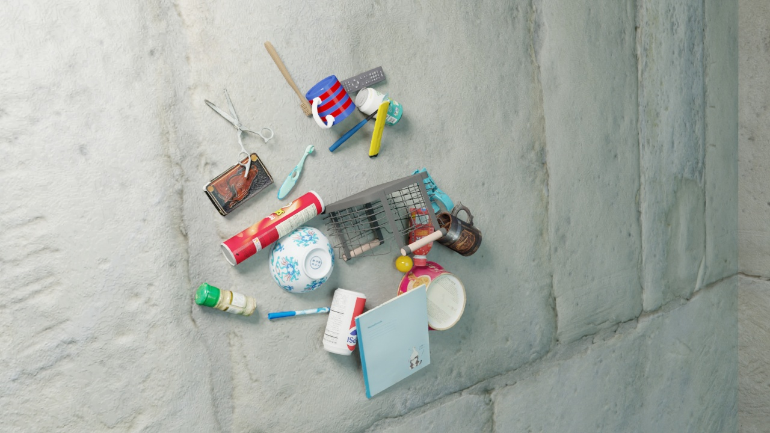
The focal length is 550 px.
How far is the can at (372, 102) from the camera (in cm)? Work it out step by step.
Edges: (356, 95), (401, 117)
Physical span ~ 11.1 cm
Apparent span = sqrt((401 - 356)**2 + (117 - 95)**2) = 50 px
Distance from the camera = focal length * physical span / apparent span = 550 * 11.1 / 50 = 122.1 cm
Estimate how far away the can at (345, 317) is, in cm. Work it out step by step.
Edges: (349, 290), (335, 353)
Physical span ~ 14.0 cm
Apparent span = sqrt((349 - 335)**2 + (353 - 290)**2) = 65 px
Distance from the camera = focal length * physical span / apparent span = 550 * 14.0 / 65 = 118.5 cm
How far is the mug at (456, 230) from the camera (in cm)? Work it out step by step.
Edges: (461, 203), (461, 255)
Physical span ~ 12.7 cm
Apparent span = 255 - 203 = 52 px
Distance from the camera = focal length * physical span / apparent span = 550 * 12.7 / 52 = 134.3 cm
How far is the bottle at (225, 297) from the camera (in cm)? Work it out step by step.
Edges: (195, 291), (254, 310)
Physical span ~ 11.7 cm
Apparent span = sqrt((254 - 195)**2 + (310 - 291)**2) = 62 px
Distance from the camera = focal length * physical span / apparent span = 550 * 11.7 / 62 = 103.8 cm
